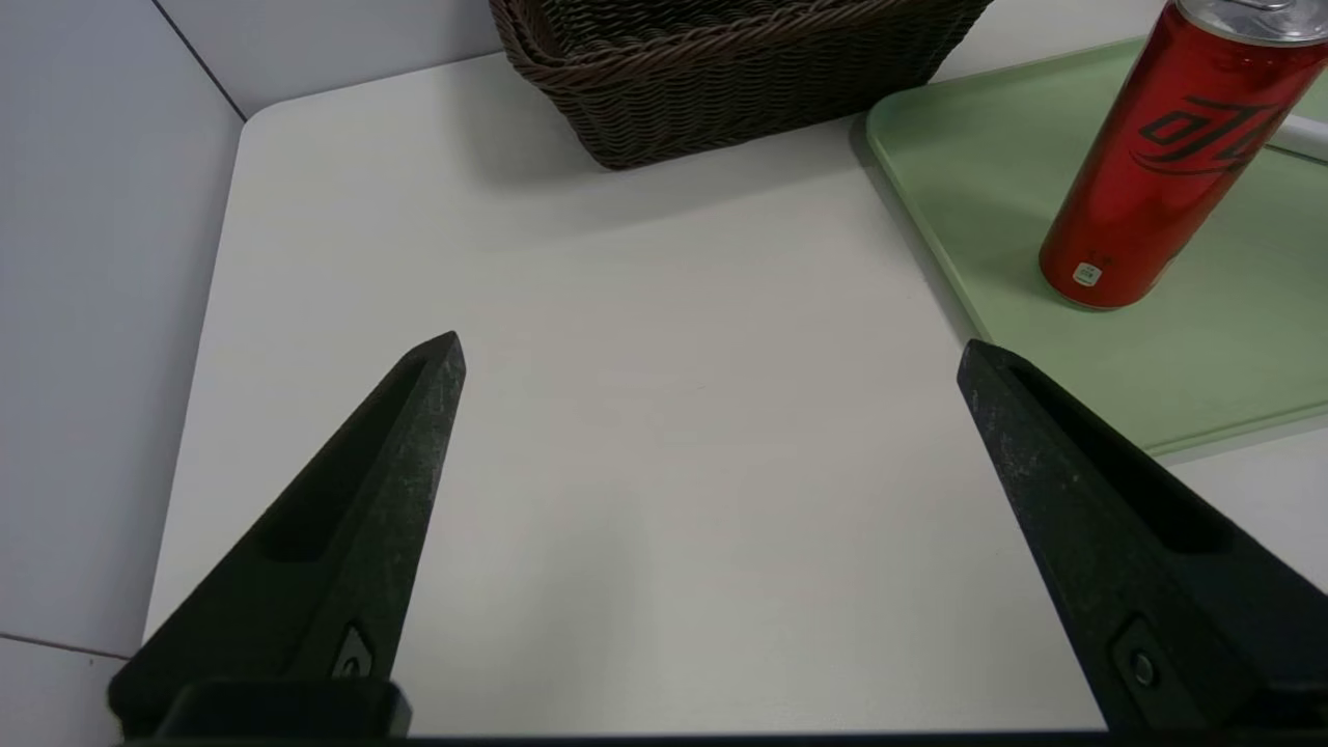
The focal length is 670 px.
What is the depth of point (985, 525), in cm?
29.4
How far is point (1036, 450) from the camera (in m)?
0.10
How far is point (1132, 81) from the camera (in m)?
0.26
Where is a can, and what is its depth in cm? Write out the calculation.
Position in the image: (1162, 167)
Opposite edges: (1120, 90), (1236, 181)
Apparent span = √((1236 − 1120)² + (181 − 90)²) = 147 px
Real span ≈ 5.9 cm
Depth = focal length × real span ÷ apparent span = 670 × 5.9 ÷ 147 = 26.9 cm
